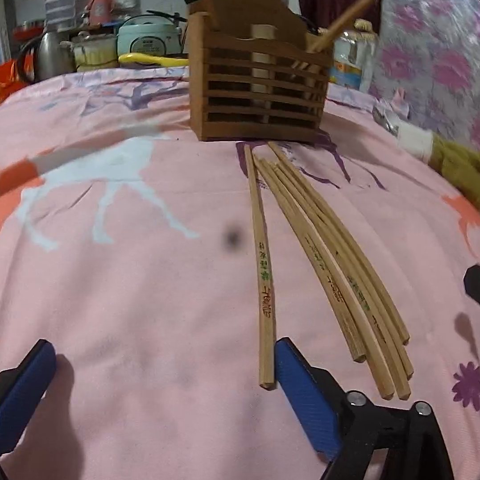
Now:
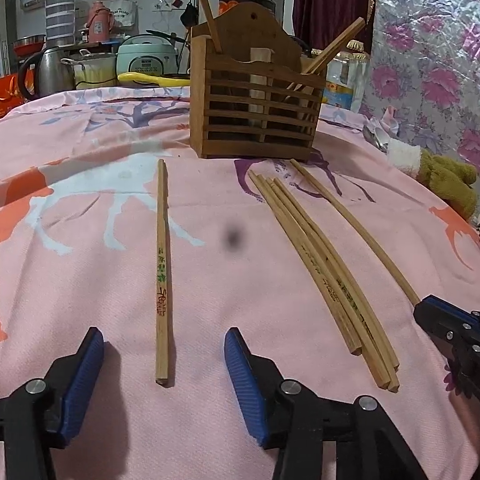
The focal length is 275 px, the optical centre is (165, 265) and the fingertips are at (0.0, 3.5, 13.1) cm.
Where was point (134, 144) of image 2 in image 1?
[129, 128]
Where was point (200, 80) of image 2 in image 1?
[198, 59]
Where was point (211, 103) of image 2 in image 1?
[211, 83]
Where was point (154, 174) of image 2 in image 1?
[149, 159]
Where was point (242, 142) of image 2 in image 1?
[244, 123]
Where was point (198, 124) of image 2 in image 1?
[197, 105]
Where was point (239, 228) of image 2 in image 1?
[238, 218]
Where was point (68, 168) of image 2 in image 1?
[60, 157]
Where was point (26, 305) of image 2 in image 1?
[12, 307]
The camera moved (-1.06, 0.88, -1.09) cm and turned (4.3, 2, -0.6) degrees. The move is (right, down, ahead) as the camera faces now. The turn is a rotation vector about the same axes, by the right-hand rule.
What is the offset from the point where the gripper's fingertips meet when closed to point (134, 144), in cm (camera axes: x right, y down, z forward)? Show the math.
Same point in image 1: (129, 128)
Lens distortion: large, but it has little effect on this depth
With the camera's turn undone = (129, 128) rotated by (-4.3, -2, 0.6) degrees = (122, 152)
Shift in x = 122 - 134 = -12 px
Pixels from centre = 122 - 165 = -43 px
Depth = (focal length · move right - pixels from centre · move ahead) / shift = (275 · (-1.06) - (-43) · (-1.09)) / (-12) = (-291.5 - 46.87) / (-12) = -338.37 / (-12) = 28.2 cm
Right of the camera ≈ -3.5 cm
Down from the camera ≈ -13.4 cm
Offset = (right, down, depth) - fingertips = (-3.5, -13.4, 28.2) - (0.0, 3.5, 13.1) = (-3.5, -16.9, 15.1) cm
Would closing now pinch that exact spot? no
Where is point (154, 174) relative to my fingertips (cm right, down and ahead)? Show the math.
Same point in image 1: (149, 159)
Lens distortion: too large to triangulate
Depth ≈ 24.4 cm
Right of the camera ≈ -1.0 cm
Down from the camera ≈ -8.4 cm
Offset = (right, down, depth) - fingertips = (-1.0, -8.4, 24.4) - (0.0, 3.5, 13.1) = (-1.0, -11.9, 11.3) cm
Would closing now pinch that exact spot? no
